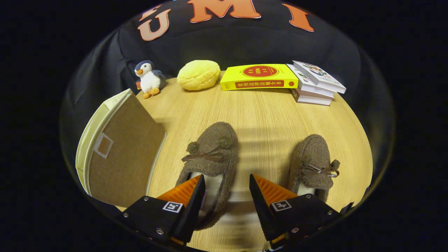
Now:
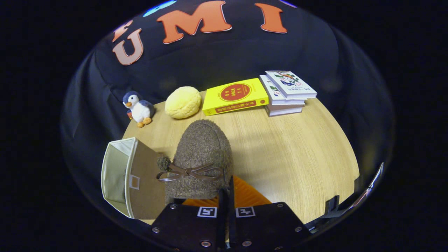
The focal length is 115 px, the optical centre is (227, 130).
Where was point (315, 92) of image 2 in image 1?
[344, 87]
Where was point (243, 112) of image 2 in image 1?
[267, 93]
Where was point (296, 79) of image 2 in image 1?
[325, 73]
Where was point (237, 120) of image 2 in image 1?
[259, 99]
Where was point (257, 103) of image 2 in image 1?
[284, 84]
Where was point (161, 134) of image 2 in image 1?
[165, 105]
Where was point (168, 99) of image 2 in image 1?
[183, 68]
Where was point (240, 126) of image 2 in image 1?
[263, 105]
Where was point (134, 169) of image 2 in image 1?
[111, 127]
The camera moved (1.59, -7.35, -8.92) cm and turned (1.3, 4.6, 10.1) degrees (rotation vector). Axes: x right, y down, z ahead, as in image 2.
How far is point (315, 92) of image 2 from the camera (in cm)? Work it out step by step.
Same point in image 1: (344, 87)
Lens distortion: too large to triangulate
Depth by eye ≈ 34.8 cm
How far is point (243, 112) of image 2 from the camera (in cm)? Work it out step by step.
Same point in image 1: (267, 93)
Lens distortion: too large to triangulate
Depth by eye ≈ 45.7 cm
